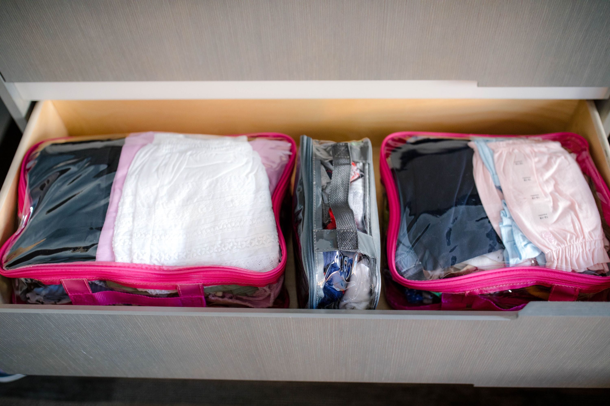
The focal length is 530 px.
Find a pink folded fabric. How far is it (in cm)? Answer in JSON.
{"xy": [137, 140], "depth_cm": 69.0}
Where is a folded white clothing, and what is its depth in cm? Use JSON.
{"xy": [196, 205], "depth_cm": 62.9}
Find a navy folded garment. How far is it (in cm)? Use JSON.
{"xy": [439, 207], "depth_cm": 62.9}
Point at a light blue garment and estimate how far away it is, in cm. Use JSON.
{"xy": [507, 222], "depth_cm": 61.2}
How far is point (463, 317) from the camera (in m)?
0.528
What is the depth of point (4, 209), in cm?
63.7
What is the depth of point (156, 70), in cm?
64.6
